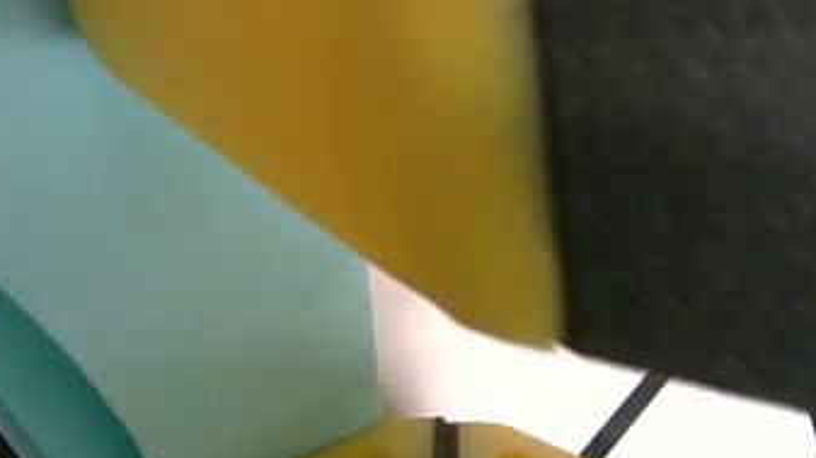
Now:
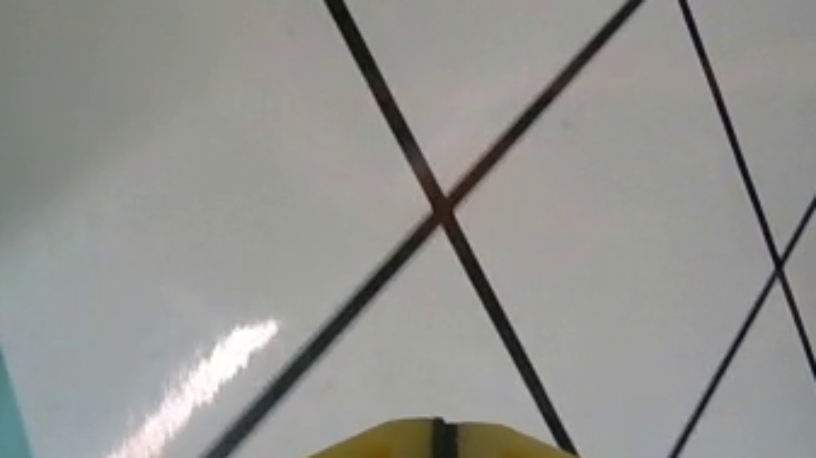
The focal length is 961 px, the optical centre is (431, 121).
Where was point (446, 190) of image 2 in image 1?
hidden
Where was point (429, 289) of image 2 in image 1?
hidden
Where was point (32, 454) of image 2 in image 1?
out of view
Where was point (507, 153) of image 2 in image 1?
out of view
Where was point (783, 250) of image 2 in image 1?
out of view
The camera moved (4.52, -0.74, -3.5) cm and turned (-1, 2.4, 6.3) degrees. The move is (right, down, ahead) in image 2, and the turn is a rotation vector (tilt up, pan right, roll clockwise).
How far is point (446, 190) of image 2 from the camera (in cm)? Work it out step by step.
Same point in image 1: hidden, so can't triangulate
Depth ≈ 18.4 cm
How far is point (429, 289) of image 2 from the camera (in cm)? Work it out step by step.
Same point in image 1: hidden, so can't triangulate
Depth ≈ 18.1 cm
